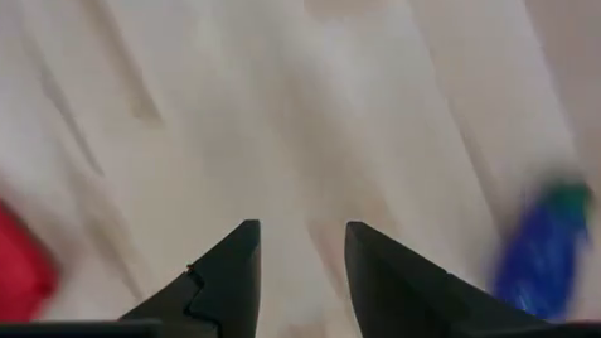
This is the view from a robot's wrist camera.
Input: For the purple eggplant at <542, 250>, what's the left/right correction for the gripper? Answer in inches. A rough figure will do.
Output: I'd say 4 inches right.
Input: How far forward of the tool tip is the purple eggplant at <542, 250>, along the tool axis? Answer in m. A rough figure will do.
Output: 0.06 metres ahead.
